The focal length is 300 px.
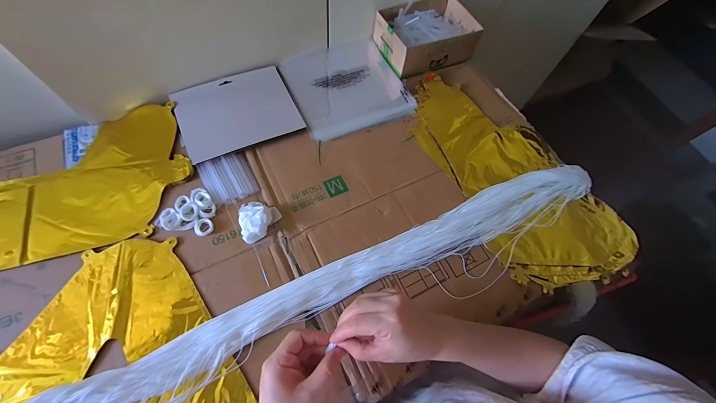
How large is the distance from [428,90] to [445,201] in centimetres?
25.0

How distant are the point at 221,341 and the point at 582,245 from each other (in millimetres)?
567

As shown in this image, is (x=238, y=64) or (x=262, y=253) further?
(x=238, y=64)

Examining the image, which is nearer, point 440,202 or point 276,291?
point 276,291

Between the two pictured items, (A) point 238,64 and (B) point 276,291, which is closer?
(B) point 276,291

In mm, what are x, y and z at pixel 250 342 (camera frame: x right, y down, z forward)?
(-137, 180, 387)

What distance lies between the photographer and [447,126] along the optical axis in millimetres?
594

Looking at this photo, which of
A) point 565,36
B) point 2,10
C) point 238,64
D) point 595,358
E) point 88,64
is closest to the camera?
point 595,358

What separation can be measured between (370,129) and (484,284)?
327 mm

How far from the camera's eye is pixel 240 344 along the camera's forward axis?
38.4 cm

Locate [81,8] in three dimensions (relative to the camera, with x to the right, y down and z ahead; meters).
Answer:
(-0.457, -0.319, 0.503)

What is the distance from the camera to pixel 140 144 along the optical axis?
507mm

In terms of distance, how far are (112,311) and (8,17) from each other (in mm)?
447

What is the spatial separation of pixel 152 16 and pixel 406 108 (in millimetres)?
512

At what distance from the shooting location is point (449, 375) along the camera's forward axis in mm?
451

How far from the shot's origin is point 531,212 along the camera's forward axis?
0.516m

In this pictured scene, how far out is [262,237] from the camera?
0.451 metres

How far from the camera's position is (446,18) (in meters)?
0.671

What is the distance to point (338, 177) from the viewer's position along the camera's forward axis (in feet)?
1.683

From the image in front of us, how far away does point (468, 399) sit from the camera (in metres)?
0.337

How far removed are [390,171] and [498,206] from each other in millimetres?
186

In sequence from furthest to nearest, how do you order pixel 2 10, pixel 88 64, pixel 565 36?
pixel 565 36 → pixel 88 64 → pixel 2 10

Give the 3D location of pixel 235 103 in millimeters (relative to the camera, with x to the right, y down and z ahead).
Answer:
(-223, -178, 552)
